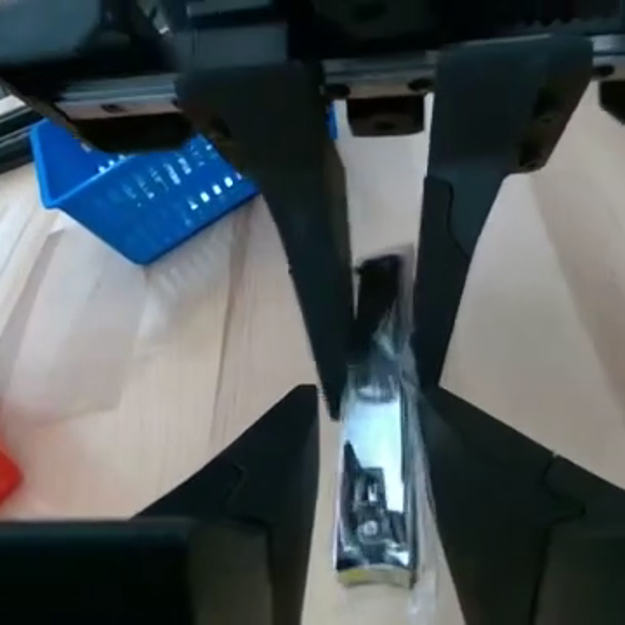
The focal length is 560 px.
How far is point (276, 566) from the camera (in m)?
0.07
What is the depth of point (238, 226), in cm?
28.3
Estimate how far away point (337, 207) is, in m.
0.13
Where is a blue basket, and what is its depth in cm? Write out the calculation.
Pixel: (144, 198)
Edge pixels: (40, 187), (235, 207)
Apparent size = √((235 − 40)² + (207 − 187)²) = 196 px
Physical size ≈ 9.1 cm
Depth = focal length × physical size / apparent size = 560 × 9.1 / 196 = 26.0 cm
